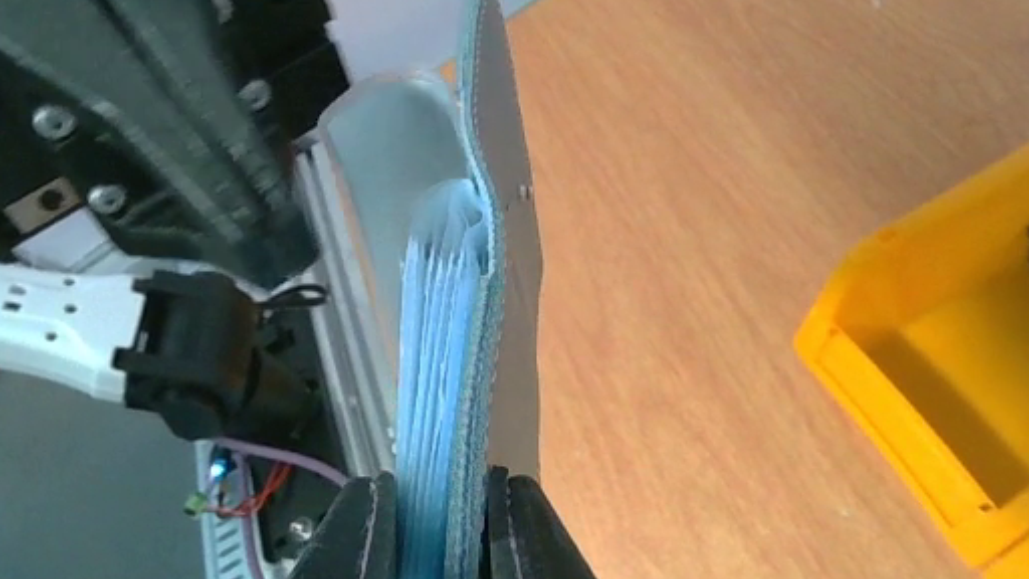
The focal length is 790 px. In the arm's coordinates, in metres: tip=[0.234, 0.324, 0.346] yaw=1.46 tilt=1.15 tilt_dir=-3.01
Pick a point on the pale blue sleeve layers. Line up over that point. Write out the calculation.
Pale blue sleeve layers: pixel (437, 364)
Spot straight below the gripper: (439, 517)
Error right in the picture ≈ 0.005 m
Error up in the picture ≈ 0.015 m
Picture right, in the arm's axes = (cos(yaw), sin(yaw)) = (cos(1.46), sin(1.46)) = (0.111, 0.994)
Picture up, in the arm's axes = (-sin(yaw), cos(yaw)) = (-0.994, 0.111)
Move = error right × picture right + error up × picture up = 0.005 × (0.111, 0.994) + 0.015 × (-0.994, 0.111) = (-0.014, 0.007) m
Target = tip + move = (0.234, 0.324) + (-0.014, 0.007) = (0.220, 0.331) m
Length of the move = √((-0.014)² + 0.007²) = 0.016 m
Lined up already (within 0.02 m)? 0.016 < 0.02, so yes
